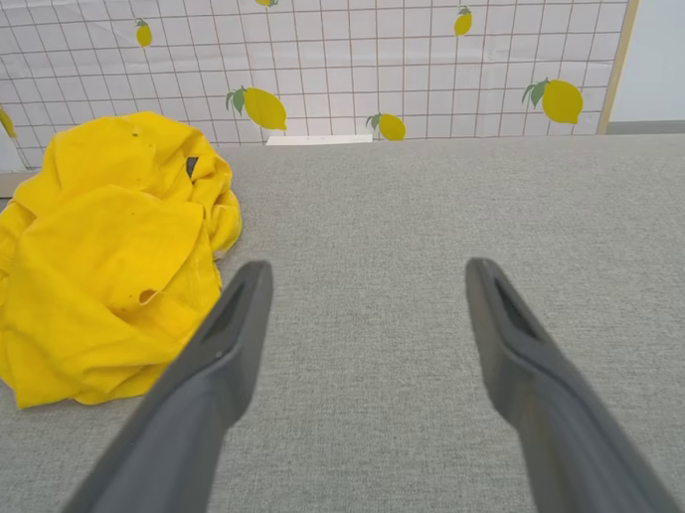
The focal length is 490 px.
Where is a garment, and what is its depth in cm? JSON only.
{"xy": [96, 271], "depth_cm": 26.8}
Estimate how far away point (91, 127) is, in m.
0.325
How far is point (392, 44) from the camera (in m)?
0.884
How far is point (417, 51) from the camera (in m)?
0.891
